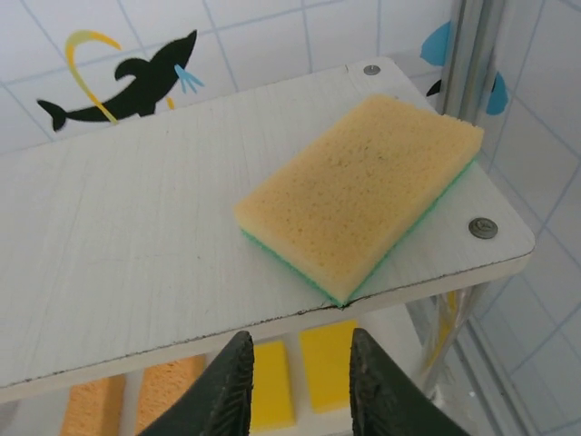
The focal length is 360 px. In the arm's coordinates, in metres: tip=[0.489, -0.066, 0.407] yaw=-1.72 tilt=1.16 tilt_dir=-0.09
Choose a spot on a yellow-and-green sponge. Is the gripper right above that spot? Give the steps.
Yellow-and-green sponge: at (359, 195)
Going straight down, the gripper lands at: (321, 395)
Error right in the image: about 0.023 m
Error up in the image: about 0.079 m
Image right, in the arm's axes = (cos(yaw), sin(yaw)) = (cos(-1.72), sin(-1.72)) = (-0.149, -0.989)
Image up, in the arm's axes = (-sin(yaw), cos(yaw)) = (0.989, -0.149)
Move = error right * image right + error up * image up = 0.023 * (-0.149, -0.989) + 0.079 * (0.989, -0.149) = (0.075, -0.035) m
New position = tip + move = (0.489, -0.066) + (0.075, -0.035) = (0.564, -0.101) m
Distance to move = sqrt(0.075^2 + (-0.035)^2) = 0.083 m
Lined up (within 0.02 m)? 0.083 >= 0.02, so no
